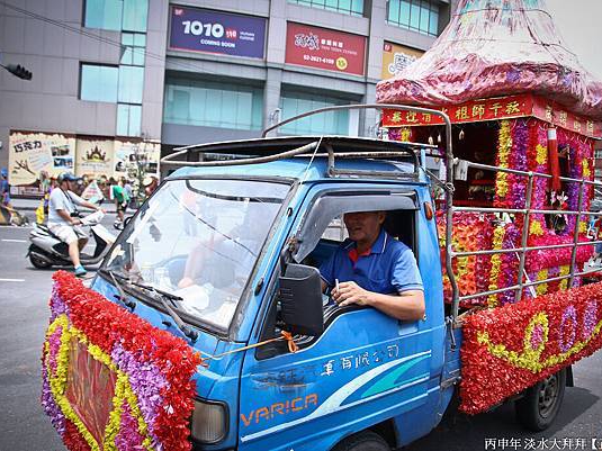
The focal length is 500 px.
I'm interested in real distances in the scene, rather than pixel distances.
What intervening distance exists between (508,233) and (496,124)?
153cm

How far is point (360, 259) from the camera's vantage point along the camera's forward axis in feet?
9.32

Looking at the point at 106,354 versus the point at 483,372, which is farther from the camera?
the point at 483,372

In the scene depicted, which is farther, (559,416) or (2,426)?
(559,416)

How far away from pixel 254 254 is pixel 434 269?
1.19m

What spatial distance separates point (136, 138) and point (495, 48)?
1059 inches

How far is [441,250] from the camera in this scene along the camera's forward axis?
310 cm

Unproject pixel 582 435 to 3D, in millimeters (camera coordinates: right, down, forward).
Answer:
(2253, 1686, 3996)

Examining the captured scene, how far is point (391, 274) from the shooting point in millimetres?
2719

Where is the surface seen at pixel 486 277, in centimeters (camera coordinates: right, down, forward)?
(166, 46, 447)

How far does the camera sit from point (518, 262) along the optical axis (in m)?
4.40

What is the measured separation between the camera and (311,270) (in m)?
1.94

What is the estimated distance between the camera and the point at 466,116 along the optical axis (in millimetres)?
5229

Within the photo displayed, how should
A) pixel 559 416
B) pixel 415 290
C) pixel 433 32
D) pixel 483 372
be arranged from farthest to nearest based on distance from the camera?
pixel 433 32 > pixel 559 416 > pixel 483 372 > pixel 415 290

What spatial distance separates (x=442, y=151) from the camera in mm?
5854

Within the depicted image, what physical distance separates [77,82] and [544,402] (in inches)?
1201

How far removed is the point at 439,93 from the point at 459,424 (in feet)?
10.5

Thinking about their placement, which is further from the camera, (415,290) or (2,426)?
(2,426)

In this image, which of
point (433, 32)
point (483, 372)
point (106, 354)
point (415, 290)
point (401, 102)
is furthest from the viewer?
point (433, 32)

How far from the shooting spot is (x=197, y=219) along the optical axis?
261 centimetres

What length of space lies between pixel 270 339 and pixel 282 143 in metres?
1.14

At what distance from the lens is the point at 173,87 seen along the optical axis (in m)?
31.3

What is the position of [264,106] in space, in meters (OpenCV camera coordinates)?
(-2.28, -7.53, 31.41)
